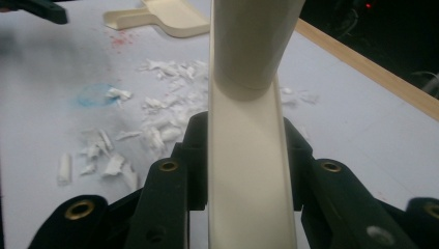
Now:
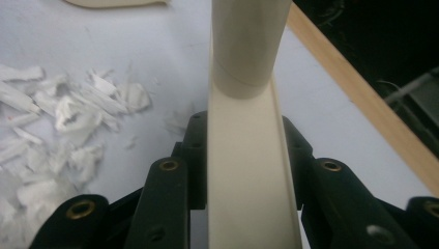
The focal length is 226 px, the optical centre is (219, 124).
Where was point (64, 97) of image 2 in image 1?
[187, 70]
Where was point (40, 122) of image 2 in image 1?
[181, 79]
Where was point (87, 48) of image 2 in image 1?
[189, 52]
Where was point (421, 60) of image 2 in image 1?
out of view
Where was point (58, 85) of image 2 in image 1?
[183, 67]
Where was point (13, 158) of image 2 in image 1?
[176, 90]
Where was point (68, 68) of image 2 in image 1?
[184, 61]
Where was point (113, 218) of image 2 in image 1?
on the gripper
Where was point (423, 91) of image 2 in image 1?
out of view
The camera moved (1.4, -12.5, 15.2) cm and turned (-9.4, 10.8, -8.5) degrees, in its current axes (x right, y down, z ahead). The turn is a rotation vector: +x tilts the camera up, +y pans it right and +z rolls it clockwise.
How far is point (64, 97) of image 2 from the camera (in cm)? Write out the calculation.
In image 1: (187, 70)
Lens distortion: small
Corrected for the turn = (187, 70) rotated by (9.4, -10.8, 8.5) degrees = (151, 17)
Parallax in x = 151 - 64 = 87 px
Pixels from centre = 151 - 219 = -68 px
Depth = (focal length * move right - pixels from centre * move ahead) / parallax = (226 * 1.4 - (-68) * 15.2) / 87 = (316.4 - (-1033.6)) / 87 = 1350 / 87 = 15.5 cm
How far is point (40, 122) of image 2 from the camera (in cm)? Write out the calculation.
In image 1: (181, 79)
Lens distortion: small
Corrected for the turn = (181, 79) rotated by (9.4, -10.8, 8.5) degrees = (143, 26)
Parallax in x = 143 - 40 = 103 px
Pixels from centre = 143 - 219 = -76 px
Depth = (focal length * move right - pixels from centre * move ahead) / parallax = (226 * 1.4 - (-76) * 15.2) / 103 = (316.4 - (-1155.2)) / 103 = 1471.6 / 103 = 14.3 cm
